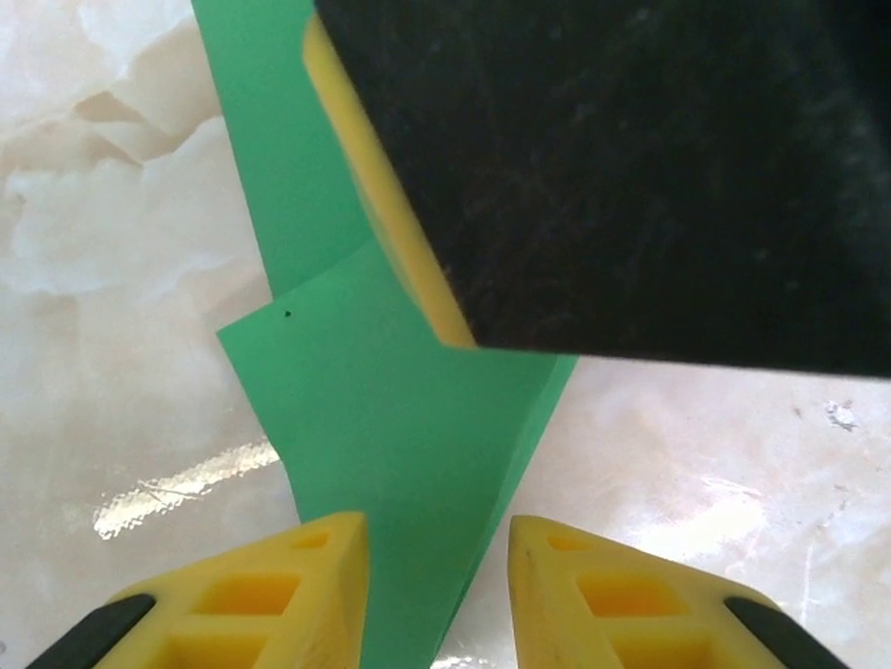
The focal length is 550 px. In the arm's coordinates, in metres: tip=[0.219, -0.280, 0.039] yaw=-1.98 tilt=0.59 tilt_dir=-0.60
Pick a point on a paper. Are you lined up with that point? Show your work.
Paper: pixel (394, 425)
Going straight down, the gripper lands at: (424, 508)
Error right in the picture ≈ -0.007 m
Error up in the picture ≈ 0.018 m
Picture right, in the arm's axes = (cos(yaw), sin(yaw)) = (cos(-1.98), sin(-1.98)) = (-0.398, -0.917)
Picture up, in the arm's axes = (-sin(yaw), cos(yaw)) = (0.917, -0.398)
Move = error right * picture right + error up * picture up = -0.007 * (-0.398, -0.917) + 0.018 * (0.917, -0.398) = (0.019, -0.001) m
Goal = tip + move = (0.219, -0.280) + (0.019, -0.001) = (0.238, -0.281) m
Distance to move = sqrt(0.019^2 + (-0.001)^2) = 0.019 m
Lined up (within 0.02 m)? 0.019 < 0.02, so yes
